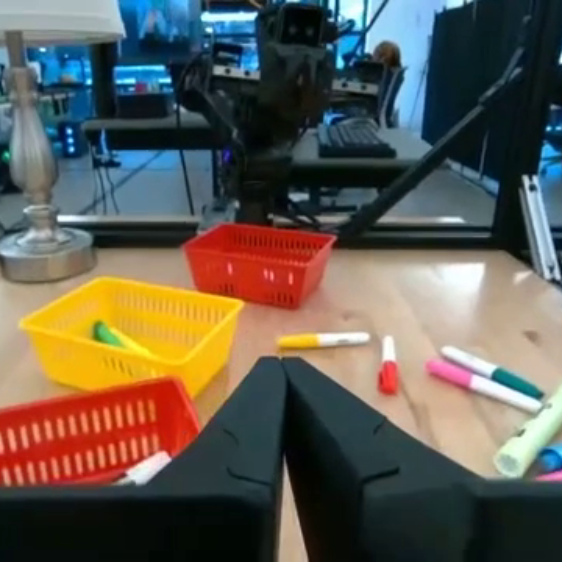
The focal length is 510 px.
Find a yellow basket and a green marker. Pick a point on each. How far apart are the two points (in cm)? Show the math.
Yellow basket: pixel (180, 320), depth ≈ 46.2 cm
Green marker: pixel (481, 367), depth ≈ 41.7 cm
Difference in the image plane ≈ 25.6 cm
Depth difference = 46.2 − 41.7 = 4.5 cm
Total distance = √(difference in the image plane² + depth difference²) = √(25.6² + 4.5²) = 26.0 cm
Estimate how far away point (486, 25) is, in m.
3.412
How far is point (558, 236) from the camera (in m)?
0.712
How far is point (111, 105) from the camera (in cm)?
111.9
